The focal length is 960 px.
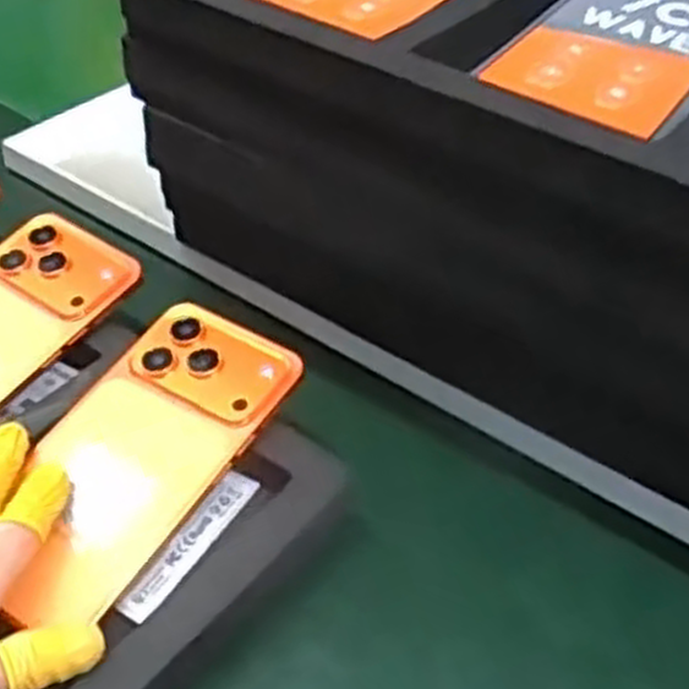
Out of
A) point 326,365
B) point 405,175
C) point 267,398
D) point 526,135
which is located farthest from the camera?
point 326,365

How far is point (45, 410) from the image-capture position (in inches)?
16.46

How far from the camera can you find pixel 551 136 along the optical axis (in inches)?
12.94

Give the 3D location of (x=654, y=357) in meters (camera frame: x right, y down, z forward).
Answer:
(0.114, 0.005, 0.358)

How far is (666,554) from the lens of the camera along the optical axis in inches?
16.37

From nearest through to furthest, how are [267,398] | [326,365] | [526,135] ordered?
[526,135] → [267,398] → [326,365]

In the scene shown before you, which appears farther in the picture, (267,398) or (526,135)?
(267,398)

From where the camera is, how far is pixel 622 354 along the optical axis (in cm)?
36.6

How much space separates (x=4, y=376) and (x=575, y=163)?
0.269 m

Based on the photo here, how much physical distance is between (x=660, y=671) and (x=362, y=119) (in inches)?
9.76

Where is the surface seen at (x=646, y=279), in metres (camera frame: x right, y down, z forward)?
(0.106, -0.023, 0.342)

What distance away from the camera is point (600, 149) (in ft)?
1.050

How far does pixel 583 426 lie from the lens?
403 mm

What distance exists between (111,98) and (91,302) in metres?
0.236

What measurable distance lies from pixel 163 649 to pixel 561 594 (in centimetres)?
17.0

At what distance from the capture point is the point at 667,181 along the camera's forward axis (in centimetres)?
31.3

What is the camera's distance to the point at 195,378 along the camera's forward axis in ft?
1.385

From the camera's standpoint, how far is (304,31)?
37.3 cm

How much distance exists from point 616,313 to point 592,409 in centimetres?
5.1

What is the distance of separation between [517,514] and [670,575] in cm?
6.9

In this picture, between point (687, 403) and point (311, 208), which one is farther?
point (311, 208)

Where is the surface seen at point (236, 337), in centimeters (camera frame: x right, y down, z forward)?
(-4.9, -0.3, 43.3)
